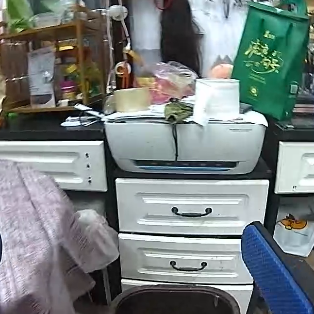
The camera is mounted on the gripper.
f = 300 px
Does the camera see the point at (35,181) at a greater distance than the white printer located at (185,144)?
no
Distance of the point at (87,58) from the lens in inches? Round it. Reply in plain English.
40in or so.
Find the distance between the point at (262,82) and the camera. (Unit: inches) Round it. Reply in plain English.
Estimated at 31in.
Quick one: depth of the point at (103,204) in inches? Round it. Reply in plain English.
35in, roughly.
